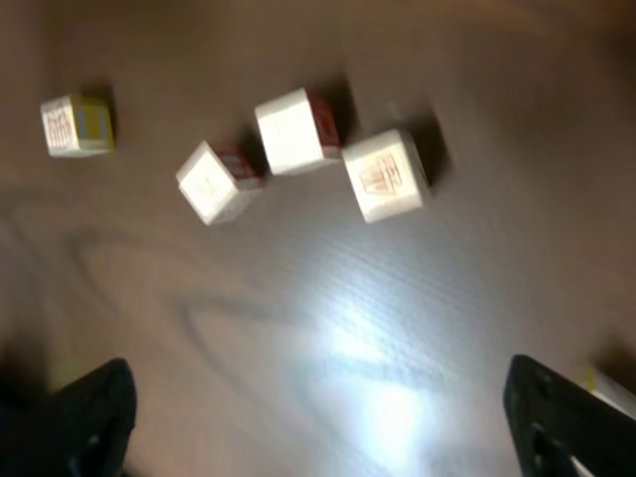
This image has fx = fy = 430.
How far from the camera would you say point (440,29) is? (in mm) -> Its depth is about 205mm.
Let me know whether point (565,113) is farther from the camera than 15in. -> No
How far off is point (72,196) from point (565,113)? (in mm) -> I get 325mm.
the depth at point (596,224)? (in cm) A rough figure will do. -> Approximately 19cm.
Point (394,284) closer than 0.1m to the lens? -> No
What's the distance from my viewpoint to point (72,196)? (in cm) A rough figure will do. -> The depth is 32cm.
